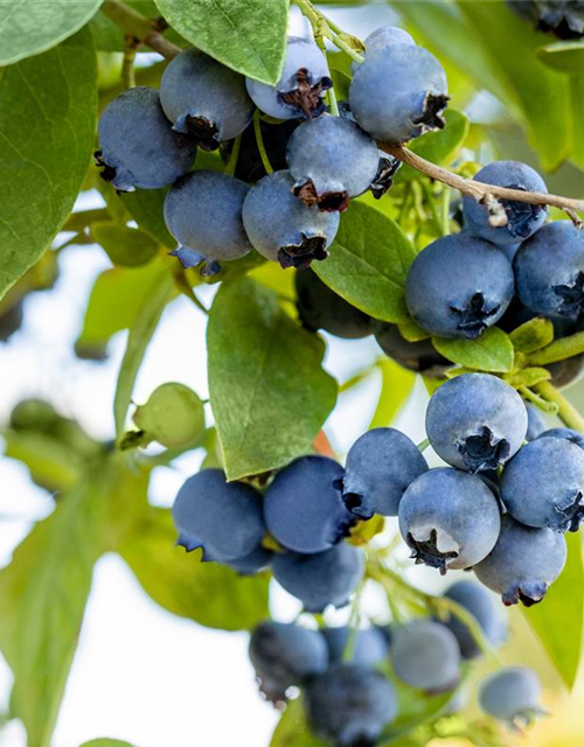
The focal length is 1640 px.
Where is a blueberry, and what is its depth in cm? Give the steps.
Location: (449, 519)
Opposite edges: (418, 477), (479, 562)
Apparent size = √((479 - 418)² + (562 - 477)²) = 105 px
Actual size ≈ 1.5 cm
Distance = focal length · actual size / apparent size = 1640 · 1.5 / 105 = 23.4 cm
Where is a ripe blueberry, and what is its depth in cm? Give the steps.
Location: (140, 142)
Opposite edges: (116, 97), (165, 186)
Apparent size = √((165 - 116)² + (186 - 97)²) = 102 px
Actual size ≈ 1.6 cm
Distance = focal length · actual size / apparent size = 1640 · 1.6 / 102 = 25.7 cm
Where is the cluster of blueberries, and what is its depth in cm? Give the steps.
Location: (268, 146)
Opposite edges: (113, 184), (446, 100)
Apparent size = √((446 - 113)² + (184 - 100)²) = 343 px
Actual size ≈ 5.0 cm
Distance = focal length · actual size / apparent size = 1640 · 5.0 / 343 = 23.9 cm
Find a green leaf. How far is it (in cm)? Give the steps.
Location: (263, 379)
Opposite edges: (247, 279), (277, 466)
Apparent size = √((277 - 247)² + (466 - 279)²) = 189 px
Actual size ≈ 3.3 cm
Distance = focal length · actual size / apparent size = 1640 · 3.3 / 189 = 28.6 cm
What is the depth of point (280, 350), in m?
0.297
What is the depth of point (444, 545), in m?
0.242
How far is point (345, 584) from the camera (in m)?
0.312
